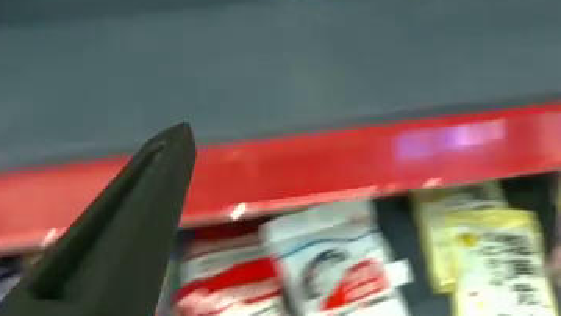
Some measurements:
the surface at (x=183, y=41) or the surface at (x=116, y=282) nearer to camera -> The surface at (x=116, y=282)
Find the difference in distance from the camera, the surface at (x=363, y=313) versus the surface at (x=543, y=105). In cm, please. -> 32.0 centimeters
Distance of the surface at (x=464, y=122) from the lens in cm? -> 27.2 centimeters
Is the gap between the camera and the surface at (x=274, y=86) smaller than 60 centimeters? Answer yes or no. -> Yes
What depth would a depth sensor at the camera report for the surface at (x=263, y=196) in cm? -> 28.1 centimeters
